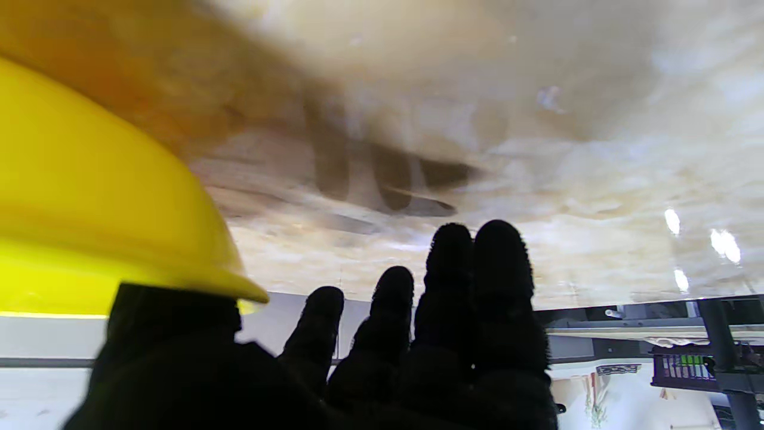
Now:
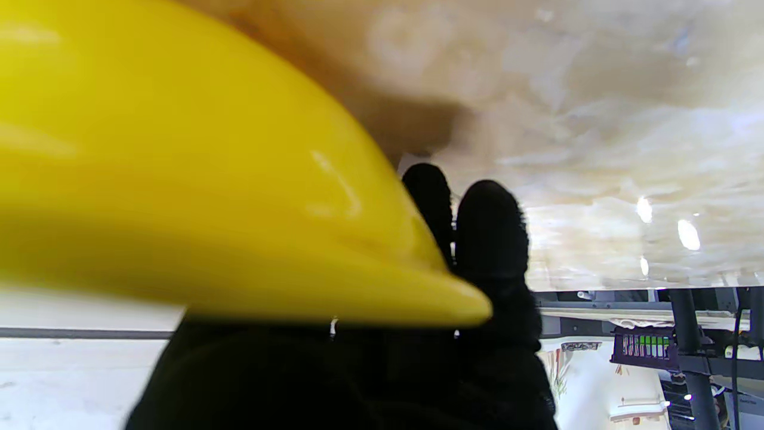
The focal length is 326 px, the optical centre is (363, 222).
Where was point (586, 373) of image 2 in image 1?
[627, 398]
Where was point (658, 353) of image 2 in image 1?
[703, 374]
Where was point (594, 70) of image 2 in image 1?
[485, 123]
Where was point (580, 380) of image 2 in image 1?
[621, 406]
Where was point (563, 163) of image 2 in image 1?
[503, 189]
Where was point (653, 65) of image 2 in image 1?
[528, 117]
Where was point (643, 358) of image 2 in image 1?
[687, 379]
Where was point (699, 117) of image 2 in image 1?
[592, 148]
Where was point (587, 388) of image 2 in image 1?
[629, 415]
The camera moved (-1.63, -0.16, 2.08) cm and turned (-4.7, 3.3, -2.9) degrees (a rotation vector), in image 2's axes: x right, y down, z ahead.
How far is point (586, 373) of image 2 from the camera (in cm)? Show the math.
In image 1: (627, 398)
Lens distortion: small
With the camera's turn undone = (627, 398) rotated by (4.7, -3.3, 2.9) degrees = (580, 370)
Parallax in x = 580 - 586 = -6 px, too small to triangulate
Depth ~ 232.3 cm
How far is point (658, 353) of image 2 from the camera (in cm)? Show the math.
In image 1: (703, 374)
Lens distortion: too large to triangulate
Depth ~ 178.6 cm
